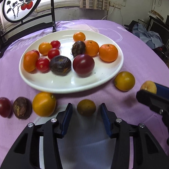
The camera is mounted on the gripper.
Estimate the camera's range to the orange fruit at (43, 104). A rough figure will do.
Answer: approx. 92 mm
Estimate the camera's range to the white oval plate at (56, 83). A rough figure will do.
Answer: approx. 140 mm
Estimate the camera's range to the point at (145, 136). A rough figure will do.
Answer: approx. 47 mm
